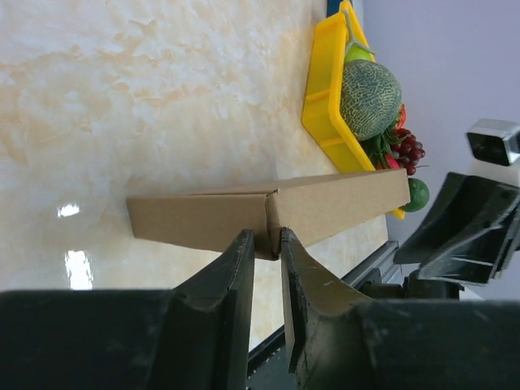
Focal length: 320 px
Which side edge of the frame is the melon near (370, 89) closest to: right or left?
right
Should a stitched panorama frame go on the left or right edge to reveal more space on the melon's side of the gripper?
right
